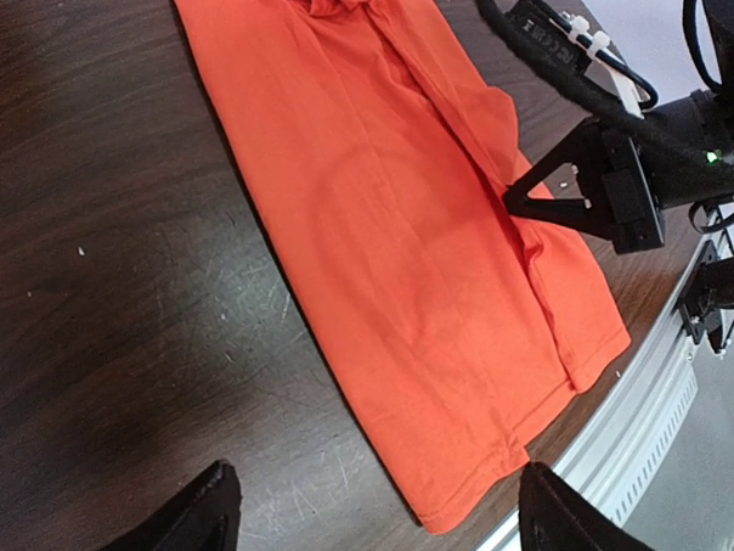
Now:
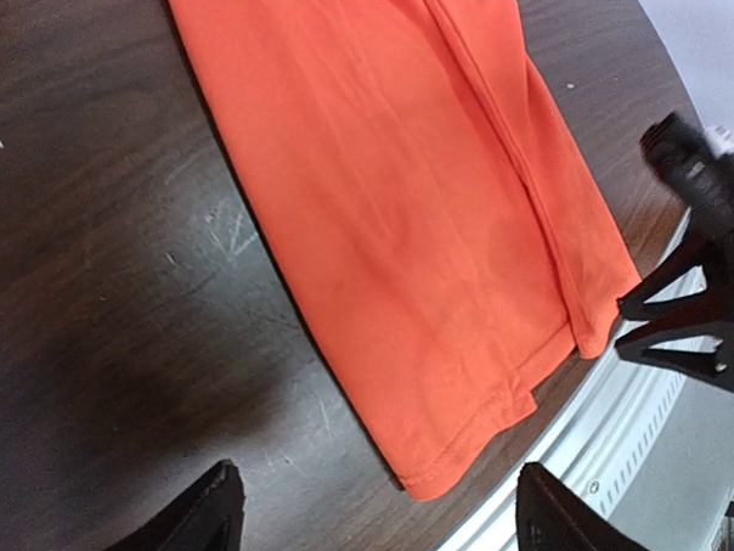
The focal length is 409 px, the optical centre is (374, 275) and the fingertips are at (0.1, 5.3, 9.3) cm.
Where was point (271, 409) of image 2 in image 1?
[304, 471]
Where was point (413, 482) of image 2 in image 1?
[429, 519]
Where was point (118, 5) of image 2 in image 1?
[176, 132]
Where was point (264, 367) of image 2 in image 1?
[299, 440]
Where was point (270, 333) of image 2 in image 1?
[305, 415]
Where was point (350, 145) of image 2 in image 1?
[376, 259]
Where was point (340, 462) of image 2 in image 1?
[355, 514]
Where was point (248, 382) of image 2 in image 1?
[287, 451]
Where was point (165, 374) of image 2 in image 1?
[223, 443]
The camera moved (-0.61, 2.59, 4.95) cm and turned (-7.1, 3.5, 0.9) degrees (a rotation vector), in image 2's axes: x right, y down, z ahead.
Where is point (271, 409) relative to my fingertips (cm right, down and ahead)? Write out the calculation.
Same point in image 1: (304, 471)
Lens distortion: too large to triangulate
Depth ≈ 16.6 cm
Right of the camera ≈ -4.4 cm
Down from the camera ≈ 5.8 cm
Offset = (right, down, depth) - fingertips = (-4.4, 5.8, 16.6) - (0.1, 5.3, 9.3) = (-4.5, 0.5, 7.3) cm
Would the fingertips close on that exact spot? no
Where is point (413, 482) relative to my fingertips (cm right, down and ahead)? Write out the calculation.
Same point in image 1: (429, 519)
Lens distortion: too large to triangulate
Depth ≈ 18.4 cm
Right of the camera ≈ 1.9 cm
Down from the camera ≈ 10.2 cm
Offset = (right, down, depth) - fingertips = (1.9, 10.2, 18.4) - (0.1, 5.3, 9.3) = (1.8, 4.9, 9.1) cm
Would the fingertips close on that exact spot? no
